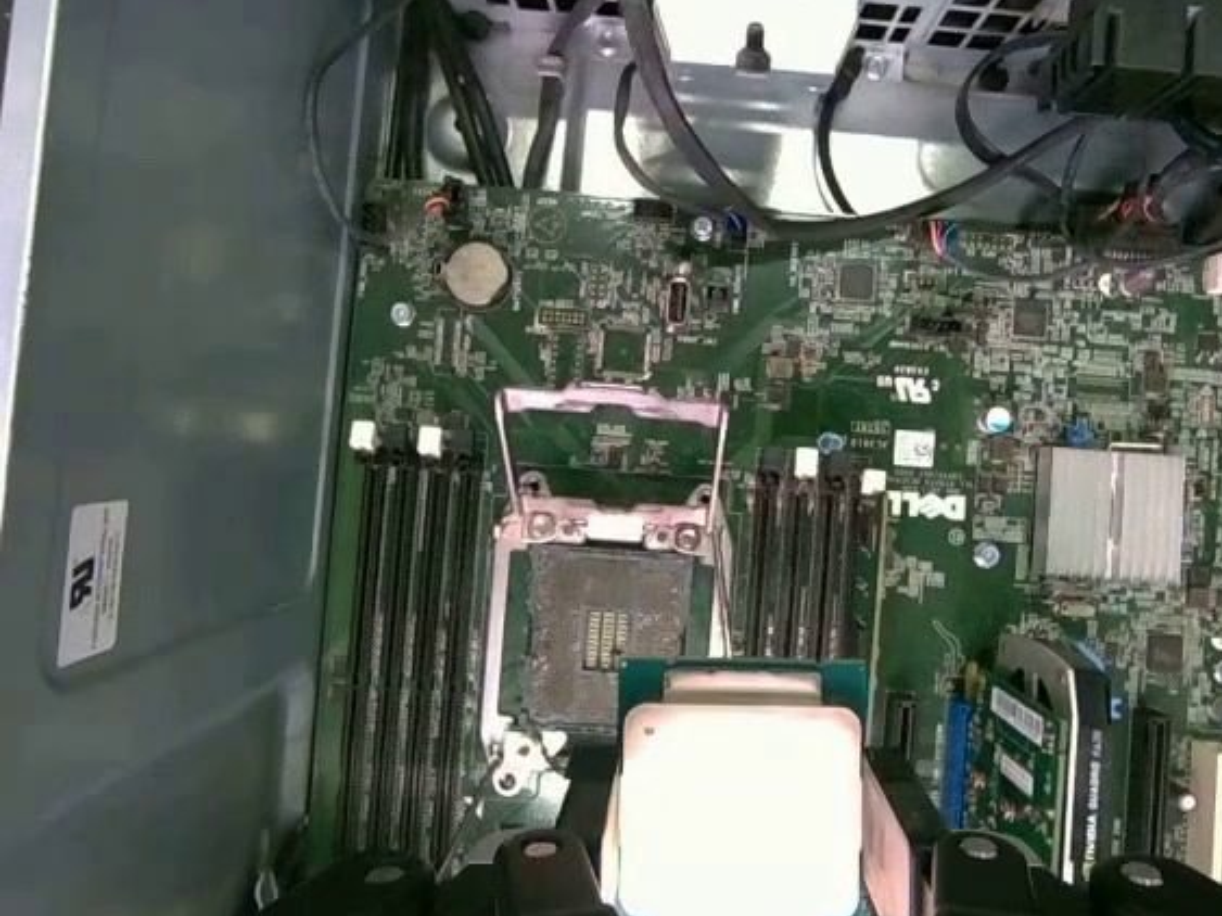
**From the camera's view, does putting your hand on the right side of the cpu at (739, 799) and pushing move the cpu at (739, 799) toward the heatsink at (1112, 513)?**
no

**Reading the image from its left edge, does the heatsink at (1112, 513) come later than the socket at (597, 619)?**
yes

**If this image loads line by line from the top down, which of the heatsink at (1112, 513) or the cpu at (739, 799) appears on screen first?**
the heatsink

**Suppose the lens is sharp at the distance of the heatsink at (1112, 513). Is the cpu at (739, 799) blurry from being behind the focus or in front of the focus?**
in front of the focus

